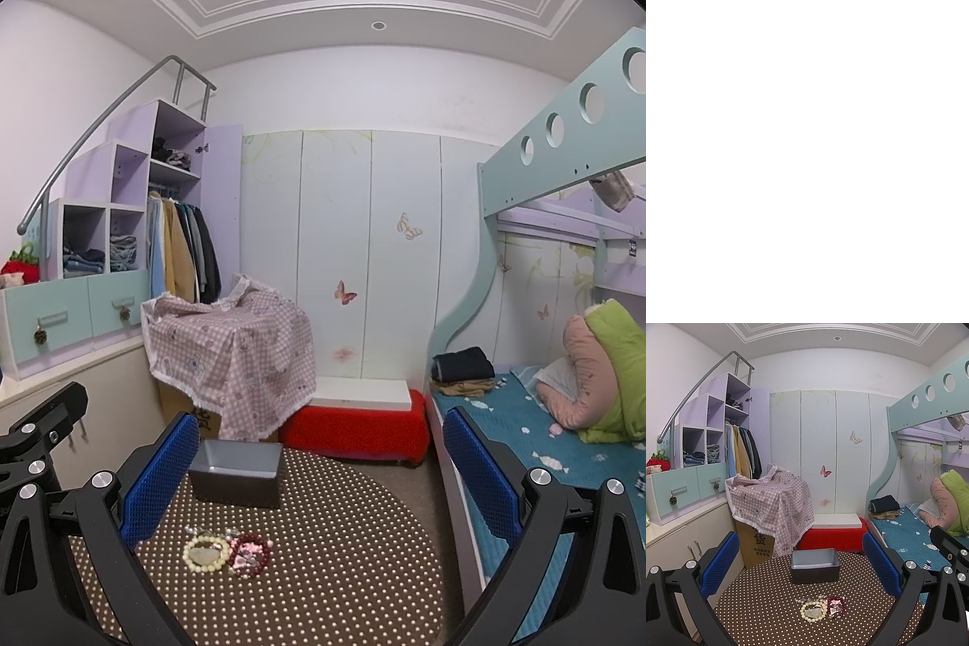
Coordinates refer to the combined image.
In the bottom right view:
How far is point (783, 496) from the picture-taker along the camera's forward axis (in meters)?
1.090

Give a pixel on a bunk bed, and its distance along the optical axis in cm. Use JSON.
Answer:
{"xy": [913, 547], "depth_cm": 91.3}

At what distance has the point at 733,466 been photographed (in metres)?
1.231

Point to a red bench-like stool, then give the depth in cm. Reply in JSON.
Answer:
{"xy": [831, 537], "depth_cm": 149.1}

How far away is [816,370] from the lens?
4.992ft

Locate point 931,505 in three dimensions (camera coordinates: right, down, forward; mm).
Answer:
(1308, 201, 1219)

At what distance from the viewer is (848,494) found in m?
1.770

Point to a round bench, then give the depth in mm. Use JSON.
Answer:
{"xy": [762, 609], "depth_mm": 293}

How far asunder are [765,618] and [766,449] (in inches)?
64.83

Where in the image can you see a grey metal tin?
(814, 566)

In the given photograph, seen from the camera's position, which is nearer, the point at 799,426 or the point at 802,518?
the point at 802,518

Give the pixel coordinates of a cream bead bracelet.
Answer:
[815, 611]

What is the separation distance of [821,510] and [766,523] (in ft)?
3.053

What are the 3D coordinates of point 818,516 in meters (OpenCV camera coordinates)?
(0.129, 0.363, 1.755)

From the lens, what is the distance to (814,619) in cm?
26.5

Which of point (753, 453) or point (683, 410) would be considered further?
point (753, 453)

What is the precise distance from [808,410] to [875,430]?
801mm

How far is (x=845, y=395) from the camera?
1554 mm

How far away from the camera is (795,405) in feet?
5.359

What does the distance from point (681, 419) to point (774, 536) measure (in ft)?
4.259

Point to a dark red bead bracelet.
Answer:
(836,607)

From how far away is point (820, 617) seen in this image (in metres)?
0.267

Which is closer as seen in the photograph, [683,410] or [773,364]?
[683,410]
